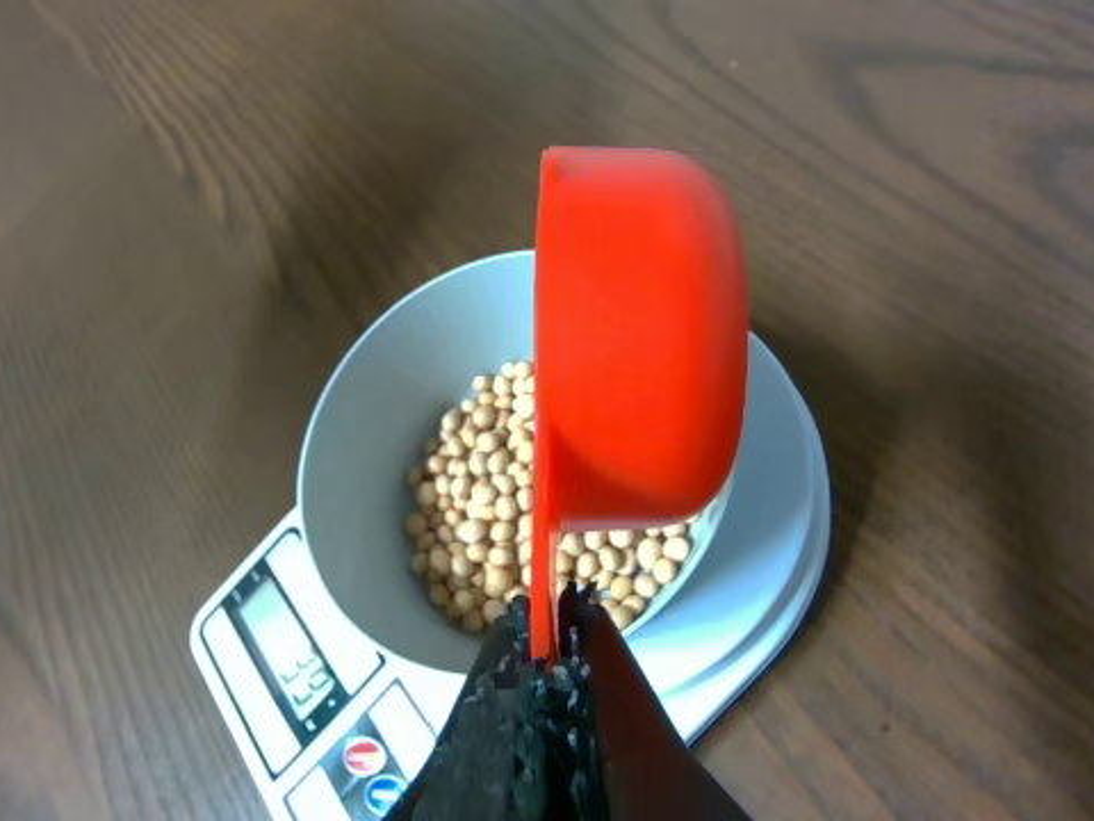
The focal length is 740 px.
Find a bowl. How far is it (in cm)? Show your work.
Location: (454, 329)
Edge pixels: (373, 639), (439, 276)
Apparent span = √((439 − 373)² + (639 − 276)²) = 369 px
Actual span ≈ 10.5 cm
Depth = focal length × actual span ÷ apparent span = 740 × 10.5 ÷ 369 = 21.1 cm
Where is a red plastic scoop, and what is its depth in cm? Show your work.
Location: (641, 311)
Edge pixels: (536, 402), (741, 405)
Apparent span = √((741 − 536)² + (405 − 402)²) = 205 px
Actual span ≈ 2.8 cm
Depth = focal length × actual span ÷ apparent span = 740 × 2.8 ÷ 205 = 10.1 cm
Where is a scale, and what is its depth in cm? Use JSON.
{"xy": [333, 708], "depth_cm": 24.2}
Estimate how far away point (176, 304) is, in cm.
38.8
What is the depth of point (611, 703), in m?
0.070
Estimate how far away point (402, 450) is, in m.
0.236
